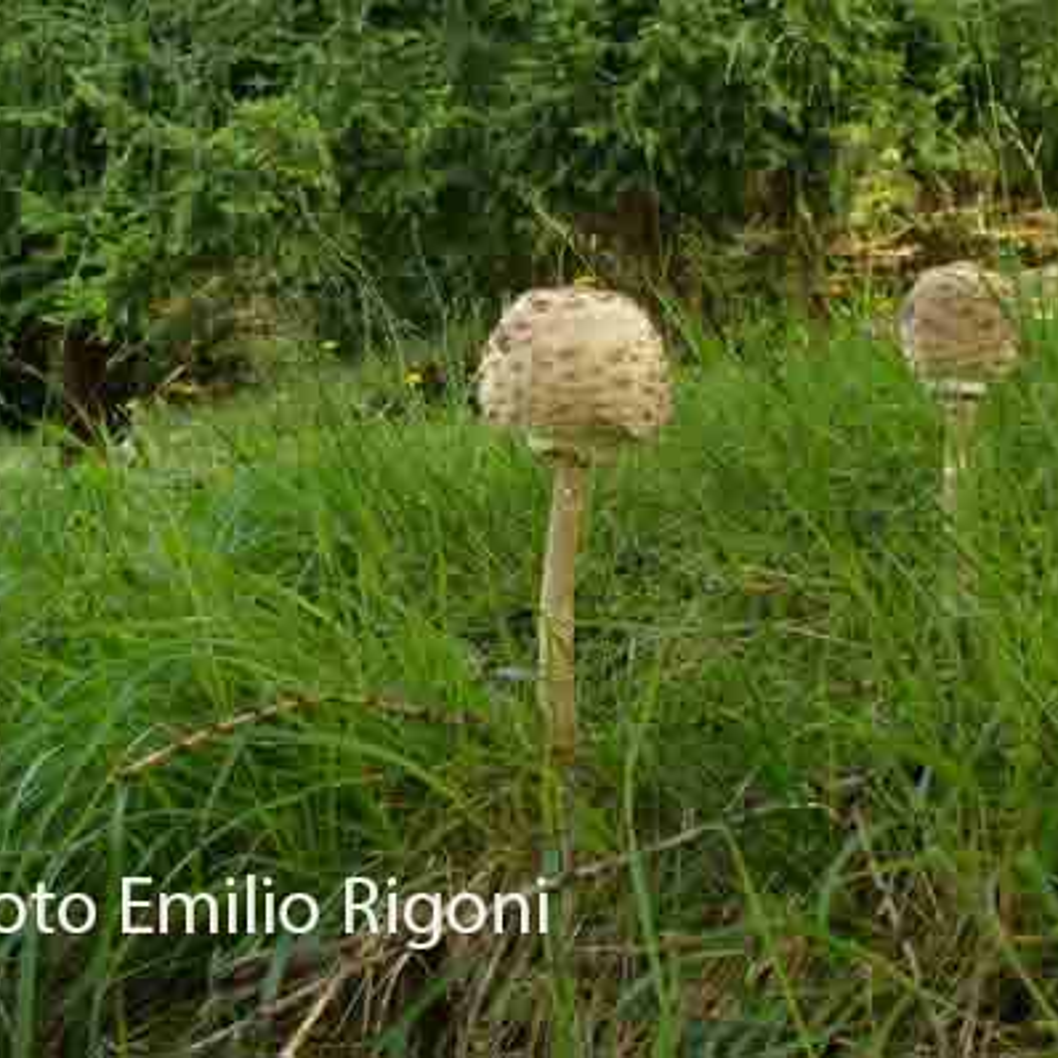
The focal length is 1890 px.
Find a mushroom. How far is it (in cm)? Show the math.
Position in the image: (575, 426)
Edge pixels: (564, 862), (580, 288)
Apparent size = √((580 − 564)² + (862 − 288)²) = 574 px
True size ≈ 22.3 cm
Distance = focal length × true size / apparent size = 1890 × 22.3 / 574 = 73.4 cm
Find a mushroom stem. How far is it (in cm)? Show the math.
Position in the image: (562, 610)
Edge pixels: (556, 769), (567, 450)
Apparent size = √((567 − 556)² + (769 − 450)²) = 319 px
True size ≈ 12.6 cm
Distance = focal length × true size / apparent size = 1890 × 12.6 / 319 = 74.7 cm
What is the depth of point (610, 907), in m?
0.70
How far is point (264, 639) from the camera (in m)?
0.81
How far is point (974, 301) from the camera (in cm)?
86.1
